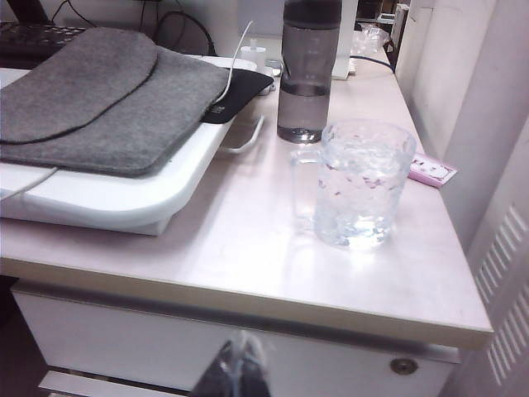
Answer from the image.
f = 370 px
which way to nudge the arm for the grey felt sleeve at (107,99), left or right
left
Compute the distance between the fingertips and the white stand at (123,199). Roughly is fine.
9 inches
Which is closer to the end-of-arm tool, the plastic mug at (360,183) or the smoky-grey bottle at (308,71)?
the plastic mug
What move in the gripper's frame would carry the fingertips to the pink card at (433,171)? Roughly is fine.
right by 8 inches / down by 4 inches / forward by 14 inches
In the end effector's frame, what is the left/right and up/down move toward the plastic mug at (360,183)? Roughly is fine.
right by 3 inches / down by 2 inches
